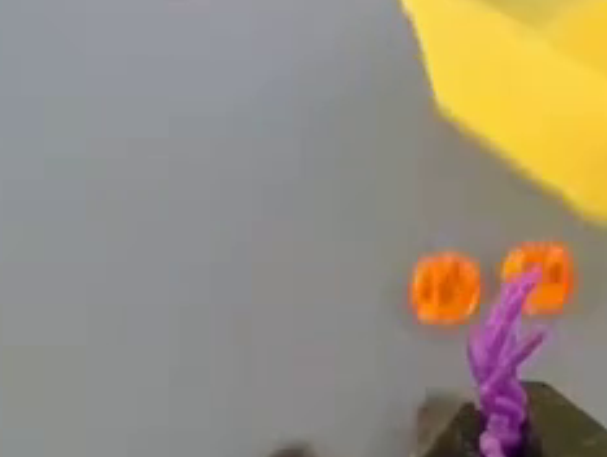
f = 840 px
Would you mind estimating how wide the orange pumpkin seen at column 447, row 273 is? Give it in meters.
The physical width of the orange pumpkin seen at column 447, row 273 comes out to 0.022 m.
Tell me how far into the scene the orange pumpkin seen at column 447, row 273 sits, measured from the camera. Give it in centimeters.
From the lens, the orange pumpkin seen at column 447, row 273 is about 27.7 cm away.
